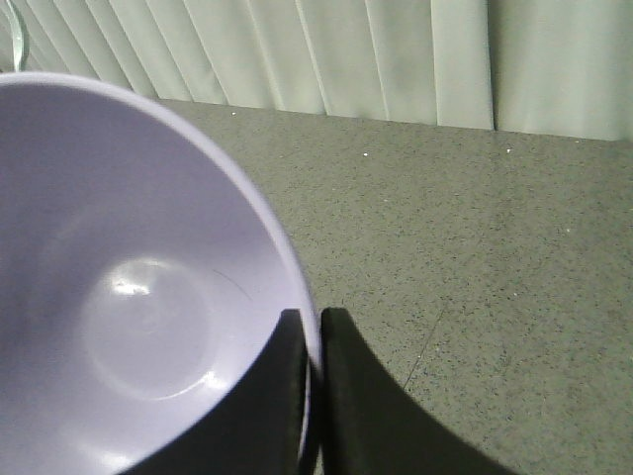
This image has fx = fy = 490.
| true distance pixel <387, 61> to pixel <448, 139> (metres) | 0.161 |
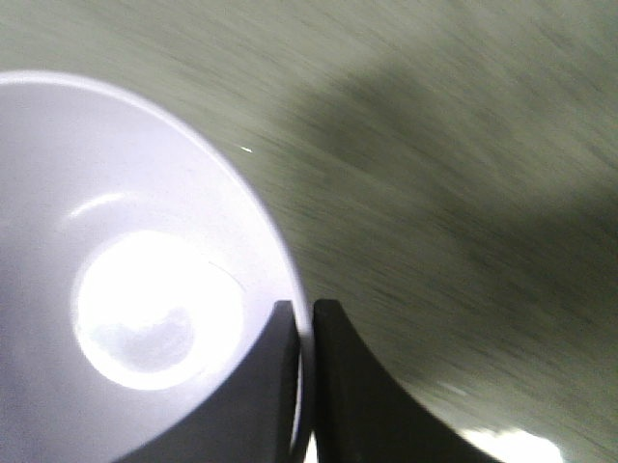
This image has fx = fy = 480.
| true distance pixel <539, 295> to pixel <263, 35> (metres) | 0.177 |
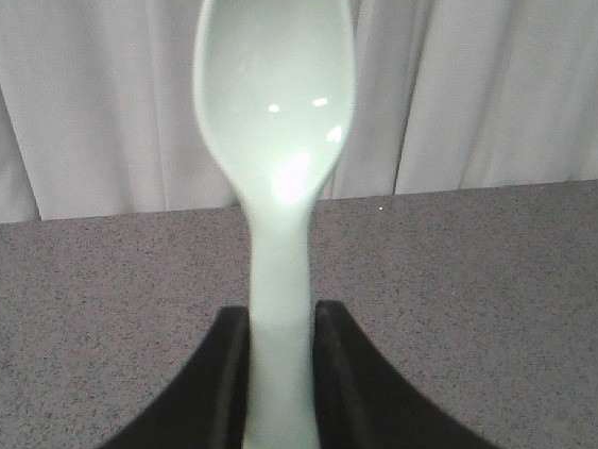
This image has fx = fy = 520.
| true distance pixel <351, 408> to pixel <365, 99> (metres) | 0.627 |
